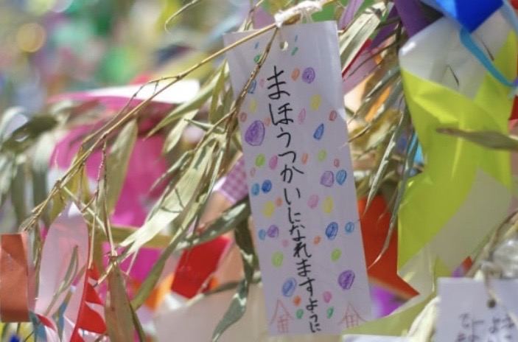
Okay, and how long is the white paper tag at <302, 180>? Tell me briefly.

It comes to about 6.8 inches.

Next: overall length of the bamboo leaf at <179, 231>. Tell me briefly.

Roughly 4.5 inches.

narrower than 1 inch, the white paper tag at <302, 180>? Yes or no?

No

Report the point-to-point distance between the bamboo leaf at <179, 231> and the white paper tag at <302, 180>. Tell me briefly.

My estimate is 3.6 inches.

